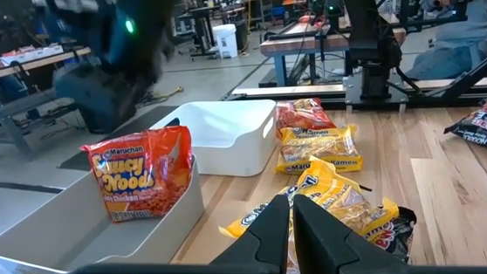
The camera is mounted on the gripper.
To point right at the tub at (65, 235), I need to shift 252 mm left and 144 mm down.
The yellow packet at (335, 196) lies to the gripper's right.
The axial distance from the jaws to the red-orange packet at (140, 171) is 234 mm.
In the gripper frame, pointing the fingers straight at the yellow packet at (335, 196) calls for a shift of 55 mm right and 71 mm down.
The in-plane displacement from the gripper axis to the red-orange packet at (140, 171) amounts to 171 mm left and 81 mm down.
